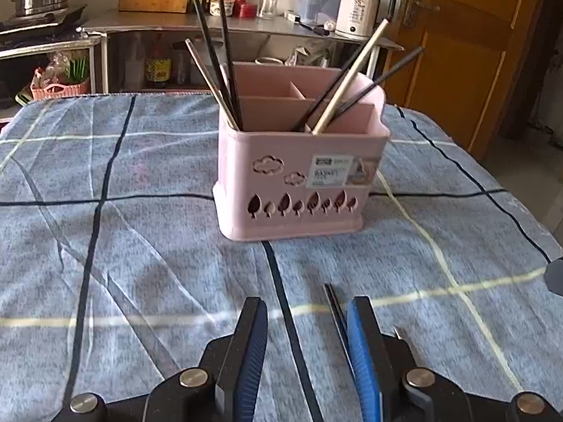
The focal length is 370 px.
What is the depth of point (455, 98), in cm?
167.8
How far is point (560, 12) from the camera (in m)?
2.33
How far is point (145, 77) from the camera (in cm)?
141.2
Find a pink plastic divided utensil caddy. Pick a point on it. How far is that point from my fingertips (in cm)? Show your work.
Where the fingertips would meet: pixel (310, 308), depth ≈ 13.1 cm
Pink plastic divided utensil caddy: pixel (283, 183), depth ≈ 32.1 cm
Forward = object depth − fingertip depth = 32.1 − 13.1 = 19.0 cm
Right of the fingertips ≈ -2.4 cm
Down from the fingertips ≈ -6.0 cm
Total distance = √(forward² + right² + down²) = √(19.0² + (-2.4)² + (-6.0)²) = 20.1 cm
